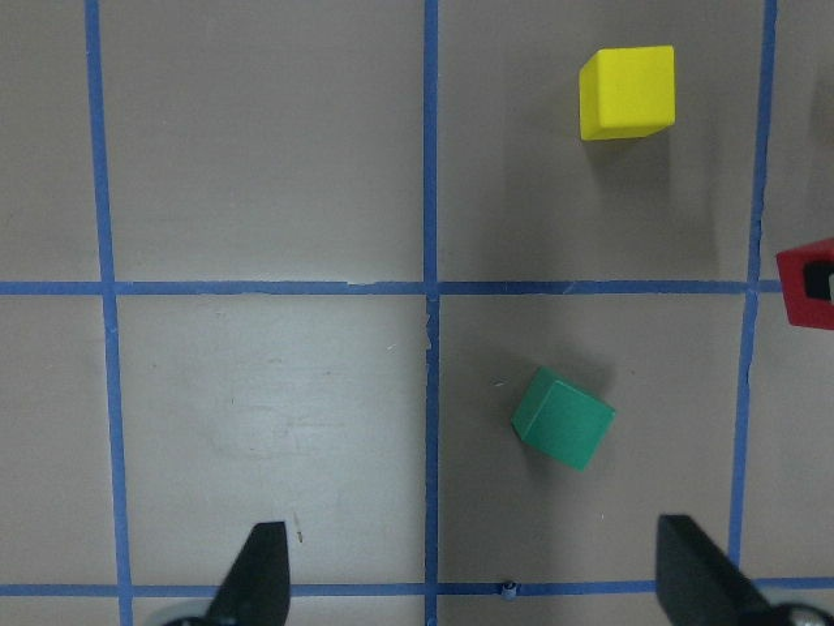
1. Does the end effector have to travel left to line up with the red block located at [805, 268]? True or false?
false
2. how much further does the gripper need to advance to be level with the red block located at [805, 268]
(Unit: centimeters)
20.7
